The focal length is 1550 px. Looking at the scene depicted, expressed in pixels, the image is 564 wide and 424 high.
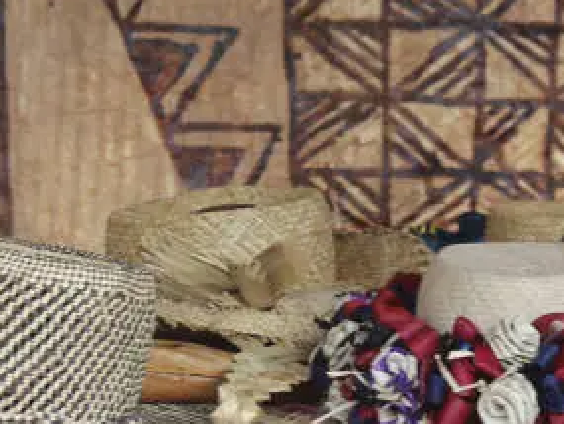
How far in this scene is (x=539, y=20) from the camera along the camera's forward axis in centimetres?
386

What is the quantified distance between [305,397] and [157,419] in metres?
0.20

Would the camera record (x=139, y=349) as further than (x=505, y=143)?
No

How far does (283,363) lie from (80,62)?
216 centimetres

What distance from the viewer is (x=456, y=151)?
390 cm

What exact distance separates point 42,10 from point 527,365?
2540mm

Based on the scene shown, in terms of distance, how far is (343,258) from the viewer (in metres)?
2.55

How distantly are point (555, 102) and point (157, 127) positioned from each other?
100 cm

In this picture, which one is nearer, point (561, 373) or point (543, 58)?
point (561, 373)

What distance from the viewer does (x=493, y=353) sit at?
154cm

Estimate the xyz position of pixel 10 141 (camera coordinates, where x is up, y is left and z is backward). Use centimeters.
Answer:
(17, 67, -386)

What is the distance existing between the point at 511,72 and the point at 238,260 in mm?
1939

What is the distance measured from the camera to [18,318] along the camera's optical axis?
155cm

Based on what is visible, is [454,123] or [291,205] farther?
[454,123]

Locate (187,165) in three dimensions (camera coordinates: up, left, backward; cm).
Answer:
(12, 24, -387)

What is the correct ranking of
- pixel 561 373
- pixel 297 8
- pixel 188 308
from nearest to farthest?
pixel 561 373 → pixel 188 308 → pixel 297 8

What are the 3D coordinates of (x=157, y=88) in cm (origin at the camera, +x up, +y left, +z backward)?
(31, 31, -386)

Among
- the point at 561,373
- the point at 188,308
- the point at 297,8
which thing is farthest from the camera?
the point at 297,8

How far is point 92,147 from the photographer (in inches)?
151

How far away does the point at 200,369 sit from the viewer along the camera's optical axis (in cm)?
181

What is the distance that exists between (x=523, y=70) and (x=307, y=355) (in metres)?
2.15

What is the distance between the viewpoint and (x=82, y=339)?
158cm

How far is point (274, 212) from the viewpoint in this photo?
84.2 inches
